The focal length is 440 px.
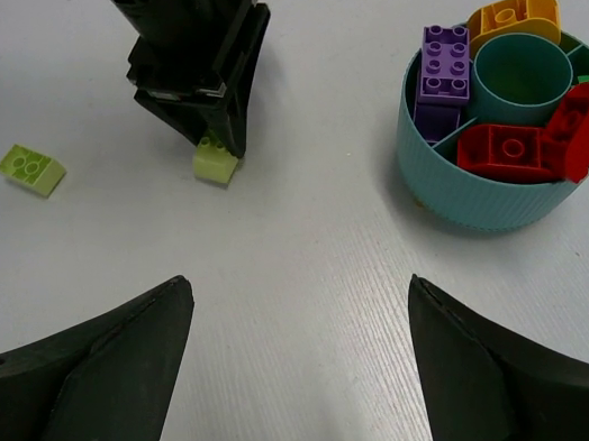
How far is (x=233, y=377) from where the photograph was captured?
33.1 cm

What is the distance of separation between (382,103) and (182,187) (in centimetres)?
20.6

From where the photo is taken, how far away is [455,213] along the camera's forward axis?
32.4cm

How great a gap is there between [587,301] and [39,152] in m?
0.51

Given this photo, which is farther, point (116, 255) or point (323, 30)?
point (323, 30)

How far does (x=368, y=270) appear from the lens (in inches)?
13.98

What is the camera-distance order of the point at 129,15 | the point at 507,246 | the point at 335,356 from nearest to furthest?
the point at 129,15 < the point at 335,356 < the point at 507,246

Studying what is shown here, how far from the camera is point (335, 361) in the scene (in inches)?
12.89

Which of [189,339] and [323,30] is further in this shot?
[323,30]

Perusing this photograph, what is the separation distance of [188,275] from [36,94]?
0.28 meters

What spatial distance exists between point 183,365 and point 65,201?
0.648ft

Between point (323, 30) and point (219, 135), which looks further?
point (323, 30)

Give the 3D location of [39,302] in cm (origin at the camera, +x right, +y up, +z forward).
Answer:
(-21.4, -6.9, 37.8)

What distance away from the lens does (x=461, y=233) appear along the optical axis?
1.178 feet

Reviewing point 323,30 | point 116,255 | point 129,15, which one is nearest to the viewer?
point 129,15

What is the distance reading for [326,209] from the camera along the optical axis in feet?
1.26

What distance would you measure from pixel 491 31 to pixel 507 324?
213 mm

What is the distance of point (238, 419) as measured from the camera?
1.043 ft

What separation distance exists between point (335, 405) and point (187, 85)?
0.25 meters

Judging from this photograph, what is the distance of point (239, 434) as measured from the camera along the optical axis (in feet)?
1.03

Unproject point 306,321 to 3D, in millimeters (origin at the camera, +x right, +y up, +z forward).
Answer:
(9, -79, 343)

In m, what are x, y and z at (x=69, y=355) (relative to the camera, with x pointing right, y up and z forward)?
(-0.042, -0.025, 0.083)

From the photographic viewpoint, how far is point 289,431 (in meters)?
0.31
